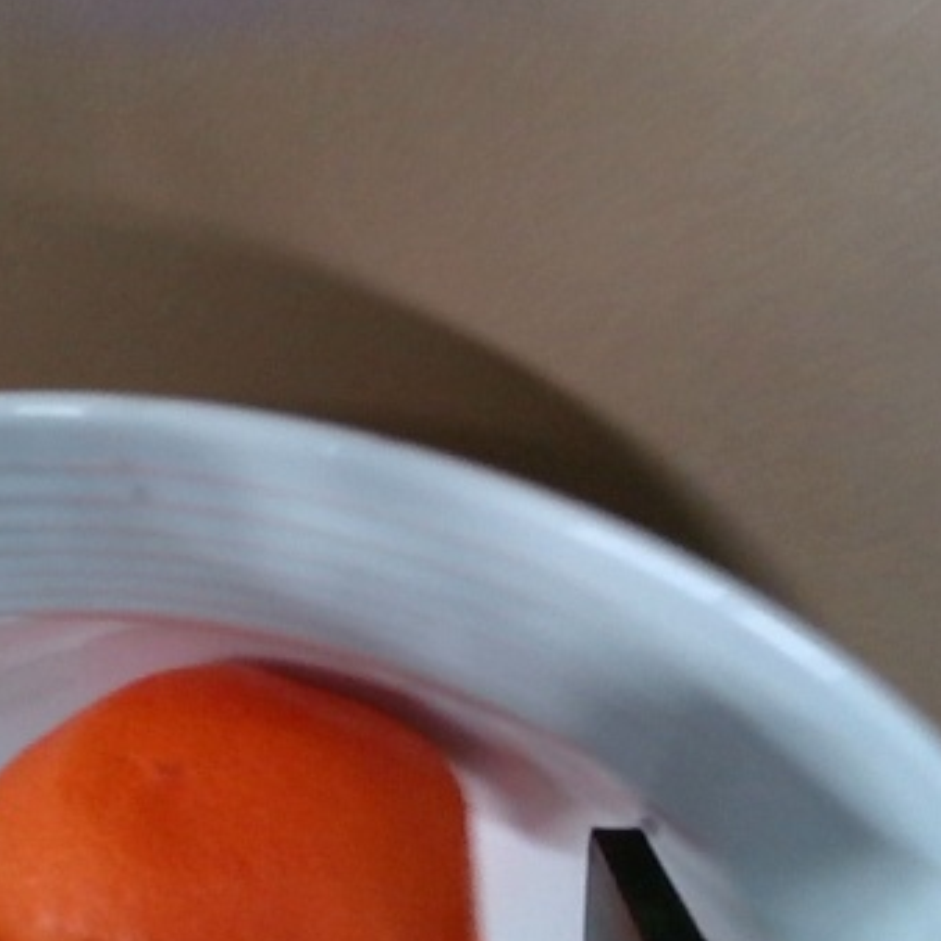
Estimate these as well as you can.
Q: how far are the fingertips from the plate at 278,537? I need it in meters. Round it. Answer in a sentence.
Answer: The distance from the fingertips to the plate at 278,537 is 0.07m.
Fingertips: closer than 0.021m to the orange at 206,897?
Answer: nope
